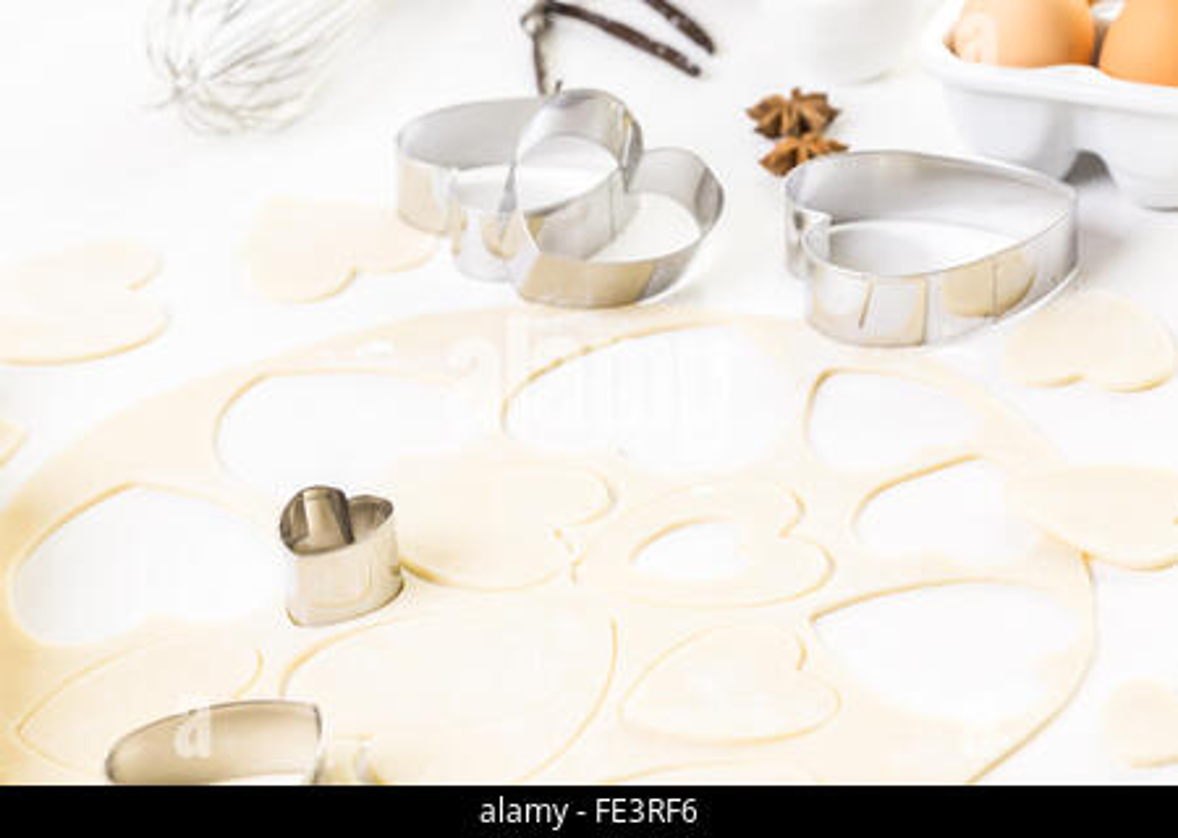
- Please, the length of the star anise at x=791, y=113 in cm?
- 2.8 centimeters
